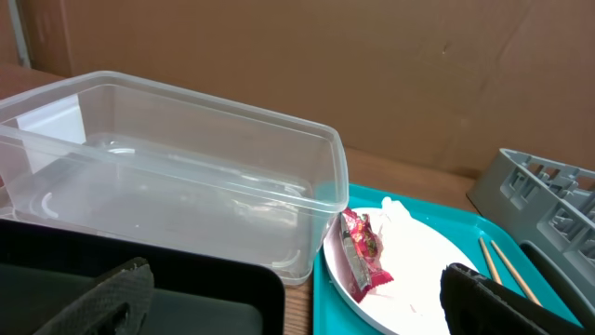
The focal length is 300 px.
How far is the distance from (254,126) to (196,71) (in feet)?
0.858

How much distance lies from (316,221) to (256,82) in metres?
0.396

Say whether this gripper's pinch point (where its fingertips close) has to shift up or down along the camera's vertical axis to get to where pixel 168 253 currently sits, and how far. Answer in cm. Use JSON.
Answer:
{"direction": "down", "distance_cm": 3.4}

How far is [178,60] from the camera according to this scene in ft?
1.879

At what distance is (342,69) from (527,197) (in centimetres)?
36.2

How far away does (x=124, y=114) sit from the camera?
0.397 metres

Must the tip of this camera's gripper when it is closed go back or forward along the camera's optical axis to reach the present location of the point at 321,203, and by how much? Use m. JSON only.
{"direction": "forward", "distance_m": 0.150}

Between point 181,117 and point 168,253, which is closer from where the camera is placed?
point 168,253

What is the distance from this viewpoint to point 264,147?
0.413 meters

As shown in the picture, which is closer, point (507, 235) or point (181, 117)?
point (181, 117)

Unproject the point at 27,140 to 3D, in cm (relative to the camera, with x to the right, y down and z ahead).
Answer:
(-20.7, -2.1, 22.8)

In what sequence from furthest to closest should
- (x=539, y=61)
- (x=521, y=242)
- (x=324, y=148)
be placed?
(x=539, y=61), (x=521, y=242), (x=324, y=148)

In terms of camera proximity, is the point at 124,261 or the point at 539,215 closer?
the point at 124,261

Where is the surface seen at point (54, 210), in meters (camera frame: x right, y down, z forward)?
(-0.215, 0.038, 0.263)

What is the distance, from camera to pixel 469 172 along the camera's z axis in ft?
2.111

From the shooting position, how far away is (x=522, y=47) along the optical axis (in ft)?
1.706

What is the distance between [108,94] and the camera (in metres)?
0.376

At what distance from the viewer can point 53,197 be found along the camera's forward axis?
25.5 centimetres

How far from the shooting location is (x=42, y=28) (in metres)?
0.573

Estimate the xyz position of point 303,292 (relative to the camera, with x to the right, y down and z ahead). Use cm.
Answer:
(0.5, 12.1, 29.4)

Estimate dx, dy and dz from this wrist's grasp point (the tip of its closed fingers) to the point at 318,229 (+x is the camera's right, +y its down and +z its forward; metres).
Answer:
(0.018, 0.020, 0.170)

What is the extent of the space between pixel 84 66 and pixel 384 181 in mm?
634

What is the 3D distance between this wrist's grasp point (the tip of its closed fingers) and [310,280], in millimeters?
228

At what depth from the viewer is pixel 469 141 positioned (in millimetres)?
609

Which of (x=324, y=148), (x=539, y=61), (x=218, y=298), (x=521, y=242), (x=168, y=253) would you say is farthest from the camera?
(x=539, y=61)

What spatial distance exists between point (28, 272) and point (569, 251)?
571 millimetres

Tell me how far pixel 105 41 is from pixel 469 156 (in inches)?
29.97
